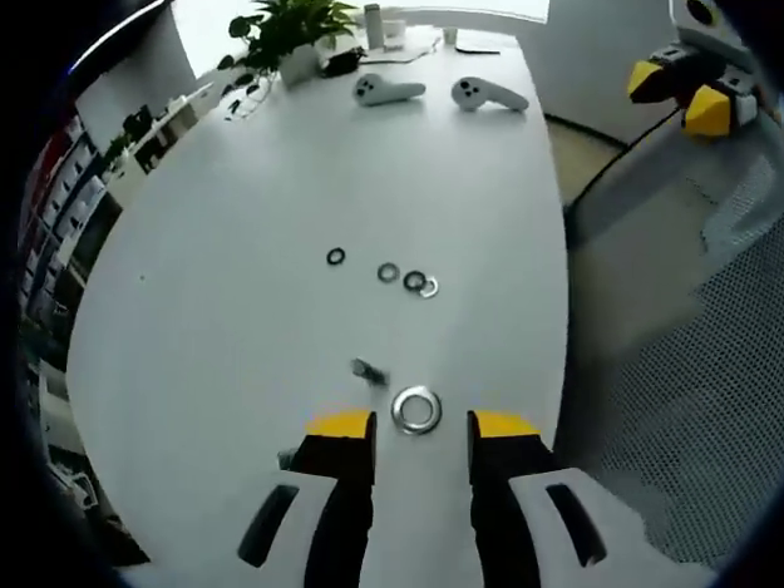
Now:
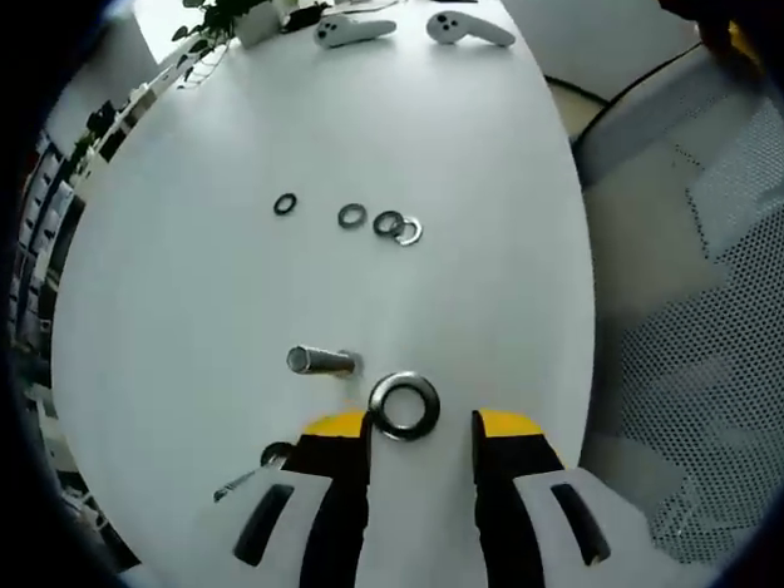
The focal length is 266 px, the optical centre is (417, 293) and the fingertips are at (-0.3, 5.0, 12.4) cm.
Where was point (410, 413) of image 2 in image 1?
[421, 415]
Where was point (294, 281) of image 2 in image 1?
[340, 318]
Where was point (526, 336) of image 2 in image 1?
[510, 366]
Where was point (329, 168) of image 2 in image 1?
[368, 229]
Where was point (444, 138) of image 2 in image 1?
[461, 207]
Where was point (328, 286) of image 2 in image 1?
[367, 324]
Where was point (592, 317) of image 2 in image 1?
[564, 355]
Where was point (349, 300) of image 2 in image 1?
[383, 334]
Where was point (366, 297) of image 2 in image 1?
[396, 333]
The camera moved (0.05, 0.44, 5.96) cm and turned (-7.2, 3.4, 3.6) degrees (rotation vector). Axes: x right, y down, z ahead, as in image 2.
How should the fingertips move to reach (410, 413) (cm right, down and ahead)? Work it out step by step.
In image 1: (421, 415)
Lens distortion: too large to triangulate
Depth ≈ 12.8 cm
Right of the camera ≈ -0.3 cm
Down from the camera ≈ 6.2 cm
From the fingertips = (right, down, depth) - fingertips = (-0.3, 6.2, 12.8) - (-0.3, 5.0, 12.4) = (0.0, 1.2, 0.4) cm
Between the fingers? maybe
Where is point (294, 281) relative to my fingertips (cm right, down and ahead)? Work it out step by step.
In image 1: (340, 318)
Lens distortion: too large to triangulate
Depth ≈ 15.0 cm
Right of the camera ≈ -7.5 cm
Down from the camera ≈ -0.8 cm
From the fingertips = (right, down, depth) - fingertips = (-7.5, -0.8, 15.0) - (-0.3, 5.0, 12.4) = (-7.2, -5.8, 2.6) cm
Between the fingers? no
